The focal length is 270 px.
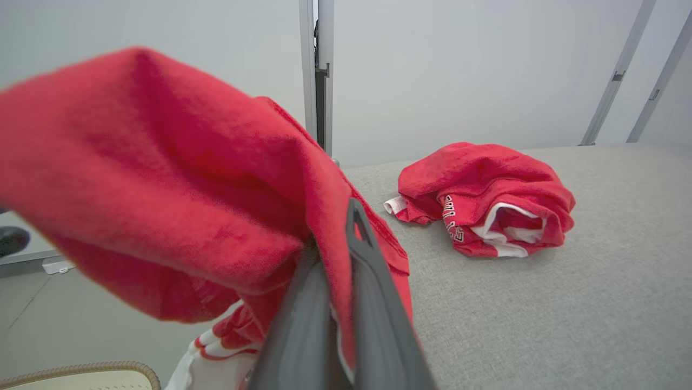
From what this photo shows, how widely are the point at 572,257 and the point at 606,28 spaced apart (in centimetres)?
95.8

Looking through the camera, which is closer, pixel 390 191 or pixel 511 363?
pixel 511 363

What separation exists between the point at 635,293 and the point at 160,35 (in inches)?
32.47

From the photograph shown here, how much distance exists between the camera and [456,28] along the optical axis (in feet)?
2.220

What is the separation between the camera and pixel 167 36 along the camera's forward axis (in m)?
0.530

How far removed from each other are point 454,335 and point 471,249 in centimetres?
9.4

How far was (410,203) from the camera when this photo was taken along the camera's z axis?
32.6 cm

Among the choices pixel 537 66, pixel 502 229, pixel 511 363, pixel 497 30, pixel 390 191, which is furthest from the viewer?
pixel 537 66

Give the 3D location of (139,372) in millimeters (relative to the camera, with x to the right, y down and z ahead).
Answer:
(-300, 263, 372)

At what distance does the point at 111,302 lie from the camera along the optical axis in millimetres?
635

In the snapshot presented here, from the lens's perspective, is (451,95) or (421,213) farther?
(451,95)

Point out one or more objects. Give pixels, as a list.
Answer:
- cloth (188,179)

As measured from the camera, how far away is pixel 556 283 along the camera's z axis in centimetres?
24.3

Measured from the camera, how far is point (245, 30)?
0.566m

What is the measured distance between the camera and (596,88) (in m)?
0.882

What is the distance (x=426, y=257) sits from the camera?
28.1 cm

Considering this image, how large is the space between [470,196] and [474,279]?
8.3cm

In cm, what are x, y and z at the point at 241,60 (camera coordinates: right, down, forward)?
(-23.2, -30.1, 59.4)
